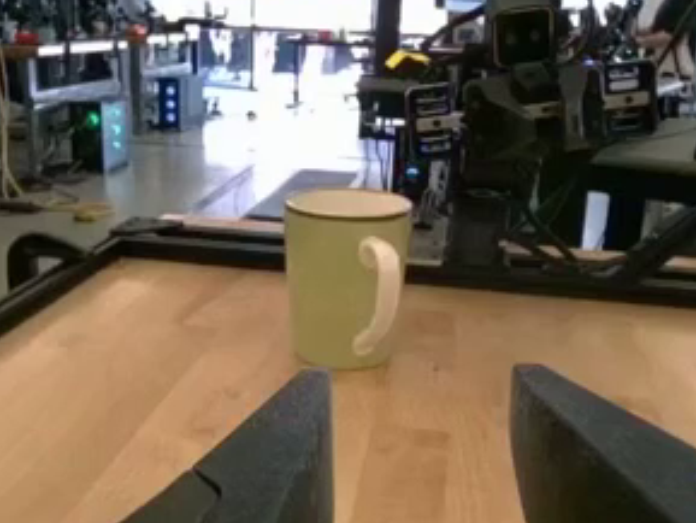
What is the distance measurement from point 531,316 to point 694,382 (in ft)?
0.507

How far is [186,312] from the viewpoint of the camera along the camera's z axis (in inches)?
26.60

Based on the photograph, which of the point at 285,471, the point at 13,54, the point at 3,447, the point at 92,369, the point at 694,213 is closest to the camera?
the point at 285,471

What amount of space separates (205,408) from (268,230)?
1.284ft

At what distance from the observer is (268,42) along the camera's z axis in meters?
5.136

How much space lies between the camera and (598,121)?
582 mm

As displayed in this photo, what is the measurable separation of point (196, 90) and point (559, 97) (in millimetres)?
4854

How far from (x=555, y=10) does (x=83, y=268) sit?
480mm

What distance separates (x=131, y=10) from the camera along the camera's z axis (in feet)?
16.156

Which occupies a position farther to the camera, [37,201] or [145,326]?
[37,201]

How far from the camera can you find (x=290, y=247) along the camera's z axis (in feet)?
1.877

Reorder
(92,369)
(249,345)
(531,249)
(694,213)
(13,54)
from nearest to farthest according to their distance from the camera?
(92,369) → (249,345) → (694,213) → (531,249) → (13,54)

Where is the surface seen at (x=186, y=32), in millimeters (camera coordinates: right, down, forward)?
(-1043, -1474, 5002)

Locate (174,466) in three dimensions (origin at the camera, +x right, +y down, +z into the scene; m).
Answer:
(-0.100, 0.117, 0.447)

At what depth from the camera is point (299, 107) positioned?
5.227 meters

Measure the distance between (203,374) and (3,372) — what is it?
0.459ft

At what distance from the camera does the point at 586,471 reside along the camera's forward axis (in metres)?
0.081

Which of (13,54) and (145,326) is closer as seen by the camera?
(145,326)

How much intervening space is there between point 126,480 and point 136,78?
193.03 inches

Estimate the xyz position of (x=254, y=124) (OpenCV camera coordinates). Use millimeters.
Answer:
(-638, -928, 5267)

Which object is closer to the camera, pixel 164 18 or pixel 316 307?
pixel 316 307

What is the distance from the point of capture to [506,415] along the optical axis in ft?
1.709

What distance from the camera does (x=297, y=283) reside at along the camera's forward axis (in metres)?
0.574
